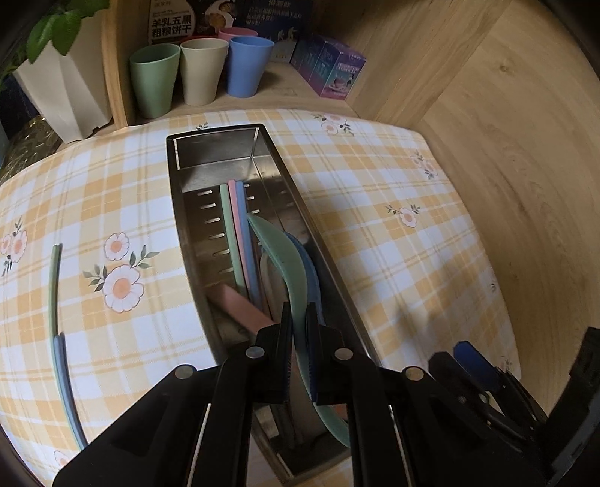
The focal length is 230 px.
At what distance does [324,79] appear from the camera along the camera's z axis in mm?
361

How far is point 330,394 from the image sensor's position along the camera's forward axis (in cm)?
6.5

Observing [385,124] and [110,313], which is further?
[385,124]

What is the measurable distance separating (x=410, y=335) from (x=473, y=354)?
2.87 inches

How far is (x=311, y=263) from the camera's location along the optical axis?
0.518 ft

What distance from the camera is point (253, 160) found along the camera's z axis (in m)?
0.230

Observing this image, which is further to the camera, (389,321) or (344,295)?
(389,321)

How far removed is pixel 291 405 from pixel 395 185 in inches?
11.33

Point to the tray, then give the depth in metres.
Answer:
[180,210], 0.141 metres

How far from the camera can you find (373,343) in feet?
0.609

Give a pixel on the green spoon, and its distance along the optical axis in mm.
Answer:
(279, 255), 125 mm

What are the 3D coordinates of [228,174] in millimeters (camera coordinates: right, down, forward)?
(-70, -75, 215)

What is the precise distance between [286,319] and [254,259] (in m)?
0.079

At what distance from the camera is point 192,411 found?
54 millimetres

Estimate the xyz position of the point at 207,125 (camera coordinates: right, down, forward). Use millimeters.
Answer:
(-110, -151, 238)

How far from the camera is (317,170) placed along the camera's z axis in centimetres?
25.5

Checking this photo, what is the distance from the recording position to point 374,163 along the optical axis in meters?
0.298

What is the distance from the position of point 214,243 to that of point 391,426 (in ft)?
0.565

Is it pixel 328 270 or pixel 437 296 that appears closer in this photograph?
pixel 328 270
